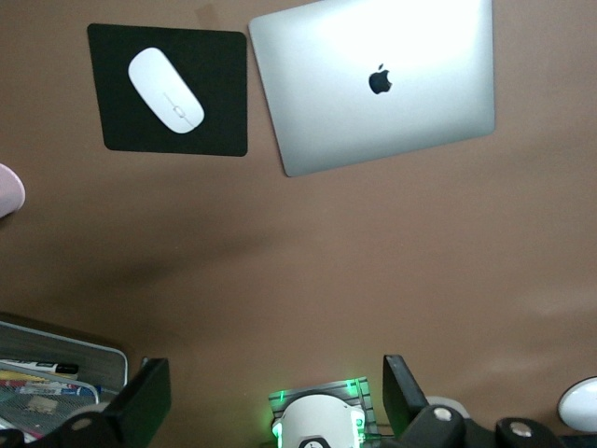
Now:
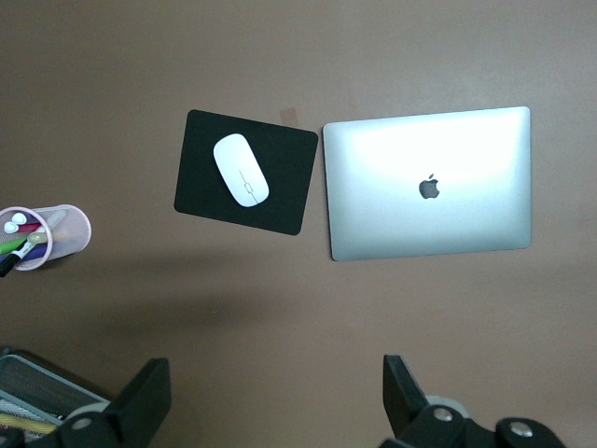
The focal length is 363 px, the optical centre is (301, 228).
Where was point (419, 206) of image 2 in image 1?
[371, 103]
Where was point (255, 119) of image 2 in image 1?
[168, 26]
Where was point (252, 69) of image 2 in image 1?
out of view
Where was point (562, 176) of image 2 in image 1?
[529, 44]
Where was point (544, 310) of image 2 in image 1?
[510, 195]
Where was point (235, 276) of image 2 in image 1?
[189, 209]
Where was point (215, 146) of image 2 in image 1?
[130, 66]
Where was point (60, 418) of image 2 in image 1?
[55, 366]
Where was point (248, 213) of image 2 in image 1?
[186, 140]
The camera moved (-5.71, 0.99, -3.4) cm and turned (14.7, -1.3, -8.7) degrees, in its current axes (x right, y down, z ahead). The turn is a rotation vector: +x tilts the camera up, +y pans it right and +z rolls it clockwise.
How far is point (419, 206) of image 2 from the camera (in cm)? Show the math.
Match in image 1: (371, 103)
Lens distortion: small
Corrected for the turn = (371, 103) rotated by (-14.7, 1.3, 8.7) degrees = (386, 212)
Parallax in x = 386 - 419 = -33 px
Pixels from centre = 386 - 301 = 85 px
Depth = (focal length * move right - pixels from centre * move ahead) / parallax = (363 * (-5.71) - 85 * (-3.4)) / (-33) = (-2072.73 - (-289)) / (-33) = -1783.73 / (-33) = 54.1 cm
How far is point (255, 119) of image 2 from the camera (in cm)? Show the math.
Match in image 1: (168, 26)
Lens distortion: small
Corrected for the turn = (168, 26) rotated by (-14.7, 1.3, 8.7) degrees = (212, 121)
Parallax in x = 212 - 255 = -43 px
Pixels from centre = 212 - 301 = -89 px
Depth = (focal length * move right - pixels from centre * move ahead) / parallax = (363 * (-5.71) - (-89) * (-3.4)) / (-43) = (-2072.73 - 302.6) / (-43) = -2375.33 / (-43) = 55.2 cm
